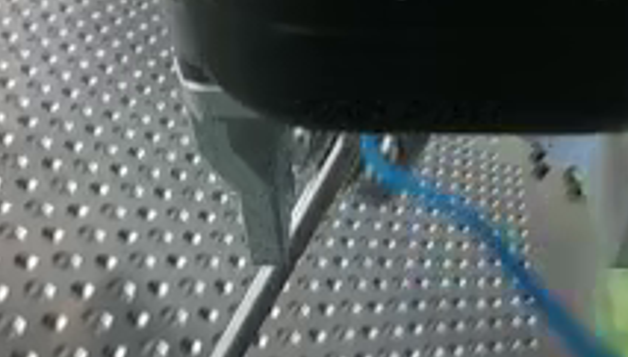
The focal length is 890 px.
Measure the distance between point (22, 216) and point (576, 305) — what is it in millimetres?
295

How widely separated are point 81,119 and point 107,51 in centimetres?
8.0

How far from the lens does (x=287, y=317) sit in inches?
13.45

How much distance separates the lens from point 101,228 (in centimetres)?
33.6

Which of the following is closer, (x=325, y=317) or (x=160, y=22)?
(x=325, y=317)

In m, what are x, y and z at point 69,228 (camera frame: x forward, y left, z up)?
(0.327, 0.087, -0.018)

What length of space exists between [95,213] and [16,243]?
0.039 metres

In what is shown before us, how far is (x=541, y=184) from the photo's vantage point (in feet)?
2.033

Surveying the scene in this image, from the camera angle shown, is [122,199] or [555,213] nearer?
[122,199]

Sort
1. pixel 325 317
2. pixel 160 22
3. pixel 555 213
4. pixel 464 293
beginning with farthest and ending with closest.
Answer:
pixel 555 213 → pixel 160 22 → pixel 464 293 → pixel 325 317

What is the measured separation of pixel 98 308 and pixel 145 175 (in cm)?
9.6

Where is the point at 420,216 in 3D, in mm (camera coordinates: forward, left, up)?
(476, -57, -21)

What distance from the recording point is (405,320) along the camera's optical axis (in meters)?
0.379

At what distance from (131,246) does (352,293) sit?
0.097m

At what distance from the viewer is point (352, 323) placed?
0.360 m

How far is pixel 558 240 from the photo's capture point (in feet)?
1.781

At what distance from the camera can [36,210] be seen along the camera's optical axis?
33.1 cm

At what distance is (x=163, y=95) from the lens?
451mm

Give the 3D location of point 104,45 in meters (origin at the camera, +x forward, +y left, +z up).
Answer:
(0.467, 0.106, 0.067)

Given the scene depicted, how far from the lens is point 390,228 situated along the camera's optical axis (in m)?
0.444

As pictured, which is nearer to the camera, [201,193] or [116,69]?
[201,193]

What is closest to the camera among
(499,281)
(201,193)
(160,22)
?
(201,193)

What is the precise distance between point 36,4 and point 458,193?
0.254m
